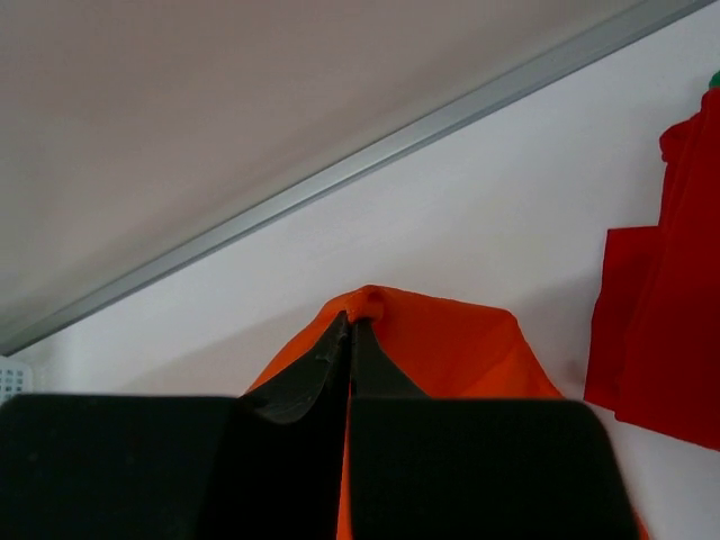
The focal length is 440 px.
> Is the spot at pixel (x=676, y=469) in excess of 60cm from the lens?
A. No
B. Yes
A
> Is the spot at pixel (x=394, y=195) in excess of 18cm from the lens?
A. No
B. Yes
B
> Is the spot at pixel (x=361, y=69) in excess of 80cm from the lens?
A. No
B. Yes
A
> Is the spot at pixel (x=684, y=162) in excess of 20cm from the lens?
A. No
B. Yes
B
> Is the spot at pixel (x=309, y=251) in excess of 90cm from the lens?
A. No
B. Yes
A
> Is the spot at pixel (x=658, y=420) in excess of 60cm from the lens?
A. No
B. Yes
A
